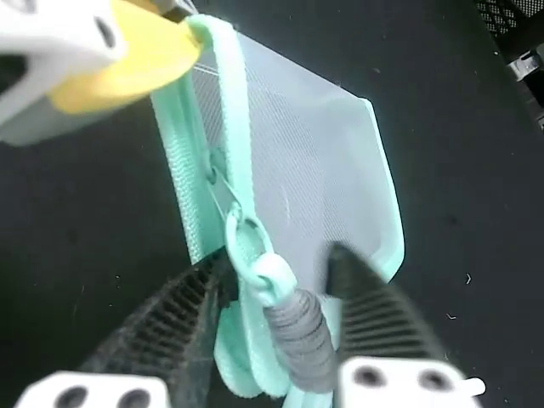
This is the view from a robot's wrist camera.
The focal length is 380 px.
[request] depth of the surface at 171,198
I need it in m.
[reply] Somewhere near 0.242 m.
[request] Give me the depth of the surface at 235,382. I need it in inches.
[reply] About 5.3 in.
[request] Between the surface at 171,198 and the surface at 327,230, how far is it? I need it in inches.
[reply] About 4.0 in.
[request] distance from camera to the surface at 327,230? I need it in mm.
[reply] Around 249 mm.
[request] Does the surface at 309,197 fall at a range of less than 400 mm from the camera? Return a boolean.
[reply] true
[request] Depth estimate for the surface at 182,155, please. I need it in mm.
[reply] 138 mm or so.
